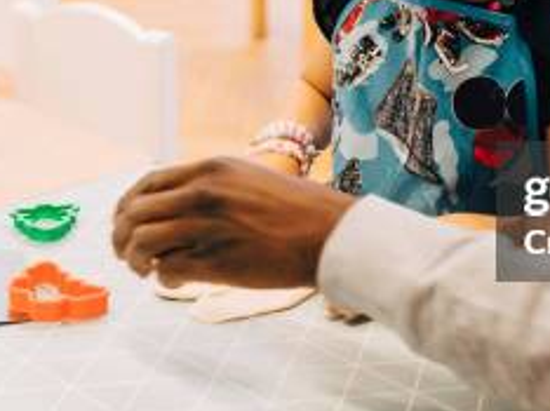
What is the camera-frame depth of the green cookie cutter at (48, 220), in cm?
122.0
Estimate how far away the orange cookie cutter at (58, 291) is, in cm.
107.0
